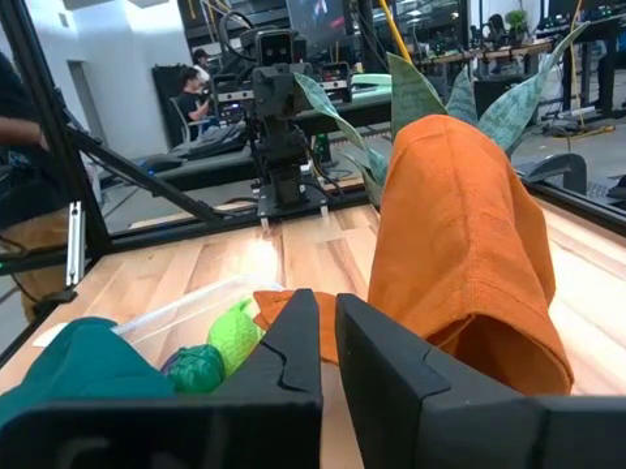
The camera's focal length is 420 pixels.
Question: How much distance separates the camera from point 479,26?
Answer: 161.7 inches.

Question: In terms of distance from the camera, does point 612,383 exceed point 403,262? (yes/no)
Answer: Yes.

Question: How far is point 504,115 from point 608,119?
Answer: 188.3 inches.

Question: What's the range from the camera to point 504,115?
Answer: 11.9 inches.

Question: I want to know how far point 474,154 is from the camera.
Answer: 8.5 inches.

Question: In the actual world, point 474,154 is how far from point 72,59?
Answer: 203.2 inches.

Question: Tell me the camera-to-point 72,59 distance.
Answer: 168.2 inches.

